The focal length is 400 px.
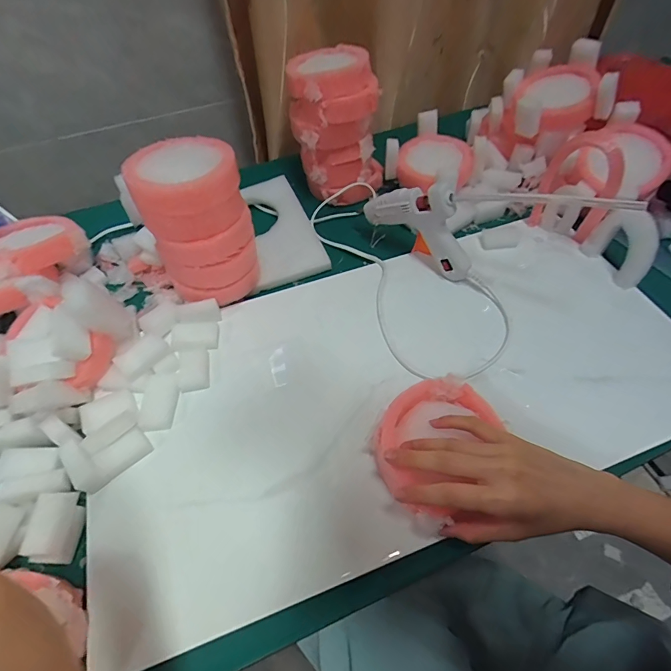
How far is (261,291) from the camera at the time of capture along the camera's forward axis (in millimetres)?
478

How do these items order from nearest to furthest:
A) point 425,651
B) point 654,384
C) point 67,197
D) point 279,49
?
point 425,651 < point 654,384 < point 279,49 < point 67,197

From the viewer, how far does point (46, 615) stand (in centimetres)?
15.6

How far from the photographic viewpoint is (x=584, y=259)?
0.477 meters

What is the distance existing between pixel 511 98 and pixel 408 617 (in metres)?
0.613

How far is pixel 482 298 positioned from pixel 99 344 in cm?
40.2

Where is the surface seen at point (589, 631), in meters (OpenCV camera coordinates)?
(0.239, 0.278, 0.373)

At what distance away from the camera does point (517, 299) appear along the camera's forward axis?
1.464 ft

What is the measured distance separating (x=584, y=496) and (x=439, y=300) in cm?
23.9

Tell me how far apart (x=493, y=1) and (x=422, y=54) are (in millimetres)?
142

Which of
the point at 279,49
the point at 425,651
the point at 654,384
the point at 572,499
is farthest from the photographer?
the point at 279,49

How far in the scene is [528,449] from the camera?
0.950 ft

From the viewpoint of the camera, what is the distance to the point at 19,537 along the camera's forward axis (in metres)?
0.310

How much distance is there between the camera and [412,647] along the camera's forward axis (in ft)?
1.126

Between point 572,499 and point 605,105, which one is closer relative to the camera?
point 572,499

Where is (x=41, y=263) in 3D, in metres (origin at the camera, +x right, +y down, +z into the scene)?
(-0.327, -0.080, 0.442)

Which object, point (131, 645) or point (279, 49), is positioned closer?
point (131, 645)

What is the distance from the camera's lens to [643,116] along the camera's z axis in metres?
0.541

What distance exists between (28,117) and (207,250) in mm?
429

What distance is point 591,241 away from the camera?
0.477m

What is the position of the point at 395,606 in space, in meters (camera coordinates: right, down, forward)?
(0.054, 0.243, 0.356)

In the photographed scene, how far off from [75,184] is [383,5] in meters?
0.544

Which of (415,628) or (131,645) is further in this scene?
(415,628)
